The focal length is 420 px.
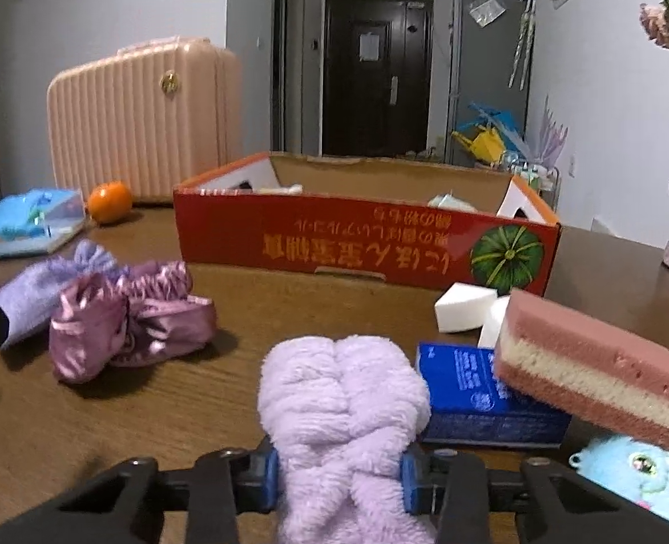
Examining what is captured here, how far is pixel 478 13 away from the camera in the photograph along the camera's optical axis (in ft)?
8.070

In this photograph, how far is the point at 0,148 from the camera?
316.2cm

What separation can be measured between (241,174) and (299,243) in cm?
17.9

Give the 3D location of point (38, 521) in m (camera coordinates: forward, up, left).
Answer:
(0.050, -0.040, 0.051)

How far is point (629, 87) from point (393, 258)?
1299 mm

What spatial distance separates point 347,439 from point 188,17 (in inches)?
123.63

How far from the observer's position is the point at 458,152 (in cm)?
289.2

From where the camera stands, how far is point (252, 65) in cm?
296.6

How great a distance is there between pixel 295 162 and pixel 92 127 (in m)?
0.324

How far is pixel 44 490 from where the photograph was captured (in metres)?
0.147

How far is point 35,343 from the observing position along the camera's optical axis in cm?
25.9

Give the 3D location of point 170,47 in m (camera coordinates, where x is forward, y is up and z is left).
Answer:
(0.484, 0.308, 0.216)

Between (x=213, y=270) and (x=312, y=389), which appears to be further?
(x=213, y=270)

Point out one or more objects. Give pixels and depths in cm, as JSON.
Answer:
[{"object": "fluffy lilac towel roll", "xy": [342, 395], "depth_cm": 12.5}, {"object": "blue packet", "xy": [476, 395], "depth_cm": 18.4}, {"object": "light blue plush toy", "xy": [659, 484], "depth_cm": 11.2}, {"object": "pink-and-white layered sponge", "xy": [601, 372], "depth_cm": 13.9}, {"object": "red cardboard box", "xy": [367, 247], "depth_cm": 34.1}]

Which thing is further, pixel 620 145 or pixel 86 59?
pixel 86 59

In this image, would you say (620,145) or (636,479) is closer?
(636,479)

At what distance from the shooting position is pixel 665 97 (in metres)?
0.816

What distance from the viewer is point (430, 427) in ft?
0.599
